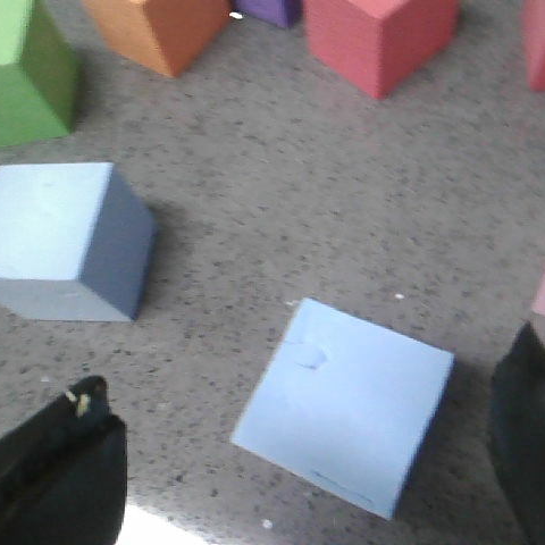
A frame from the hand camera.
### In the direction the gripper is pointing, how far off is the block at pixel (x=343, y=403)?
6.9 cm

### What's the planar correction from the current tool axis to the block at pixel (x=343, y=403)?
1.5 cm right, then 4.6 cm down

